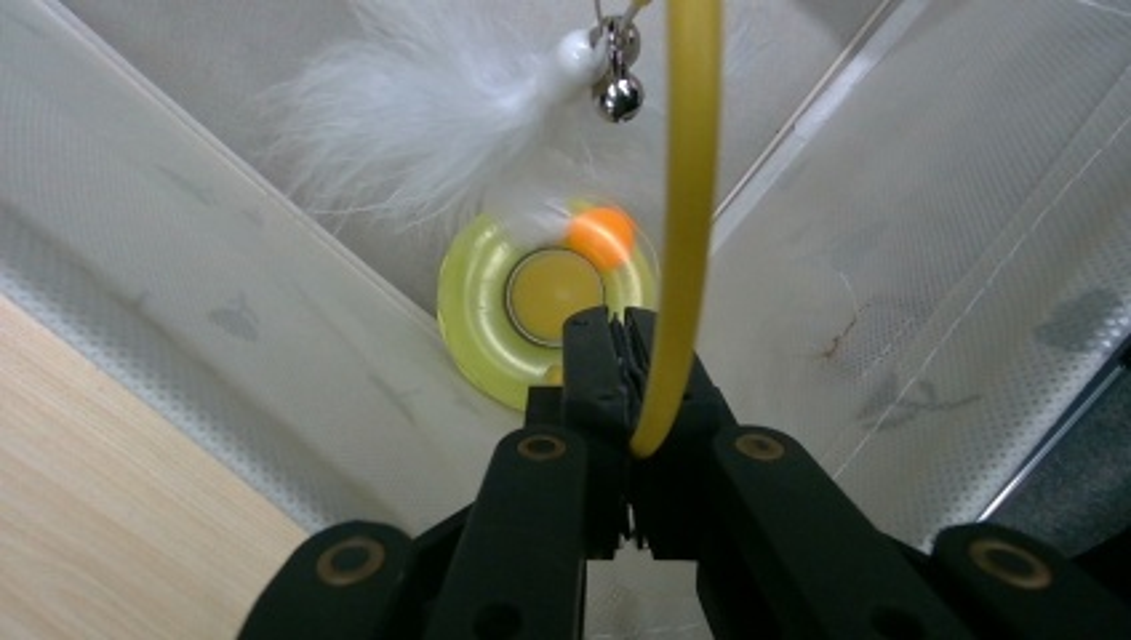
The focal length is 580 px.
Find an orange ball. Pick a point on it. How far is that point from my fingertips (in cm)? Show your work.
Where the fingertips would meet: pixel (610, 353), depth: about 11.2 cm
Orange ball: pixel (601, 228), depth: about 21.4 cm
Ahead = object depth - fingertip depth = 21.4 - 11.2 = 10.2 cm
Right of the fingertips: about 0.5 cm
Down from the fingertips: about -4.0 cm
Straight-line distance = sqrt(ahead^2 + right^2 + down^2) = sqrt(10.2^2 + 0.5^2 + (-4.0)^2) = 11.0 cm
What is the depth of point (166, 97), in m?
0.25
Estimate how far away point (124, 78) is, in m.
0.24
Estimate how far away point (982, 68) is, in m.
0.17
